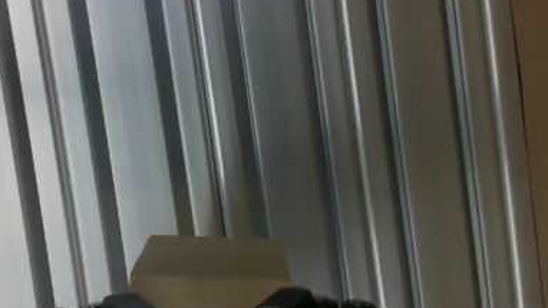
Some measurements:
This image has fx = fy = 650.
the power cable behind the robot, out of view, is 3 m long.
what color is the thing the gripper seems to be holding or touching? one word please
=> tan
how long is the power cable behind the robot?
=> the power cable is 3 m long.
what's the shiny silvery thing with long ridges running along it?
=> a ribbed metal surface
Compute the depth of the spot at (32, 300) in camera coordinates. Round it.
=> 13 in
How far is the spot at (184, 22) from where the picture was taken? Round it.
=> 13 in
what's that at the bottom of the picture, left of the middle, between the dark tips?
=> a tan, box-like block
